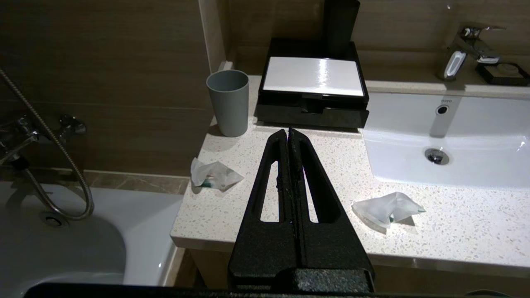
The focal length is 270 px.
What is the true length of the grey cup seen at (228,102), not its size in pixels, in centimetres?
12.7 cm.

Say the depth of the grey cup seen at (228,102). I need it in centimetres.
46.3 cm.

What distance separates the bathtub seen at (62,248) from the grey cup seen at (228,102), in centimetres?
83.2 cm.

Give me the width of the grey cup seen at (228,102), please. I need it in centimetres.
6.6 cm.

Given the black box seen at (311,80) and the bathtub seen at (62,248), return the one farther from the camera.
The bathtub.

